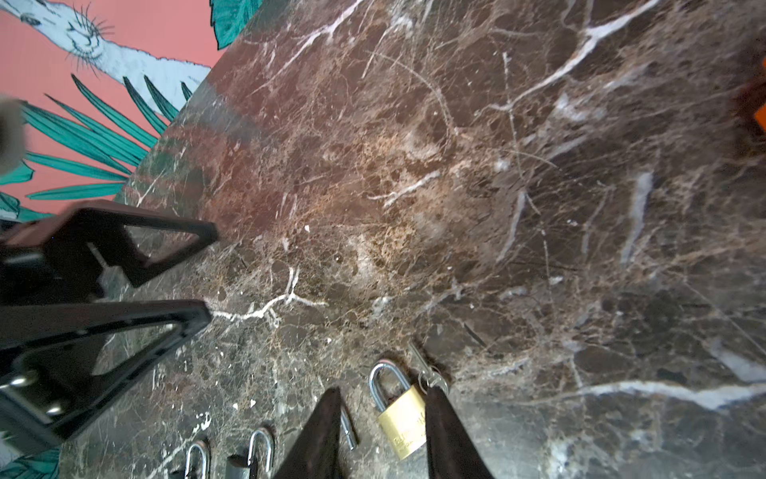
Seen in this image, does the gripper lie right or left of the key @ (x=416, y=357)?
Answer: left
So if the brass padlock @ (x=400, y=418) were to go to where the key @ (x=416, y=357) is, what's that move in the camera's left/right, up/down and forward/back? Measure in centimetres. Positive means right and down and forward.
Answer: [1.1, -3.2, 1.0]
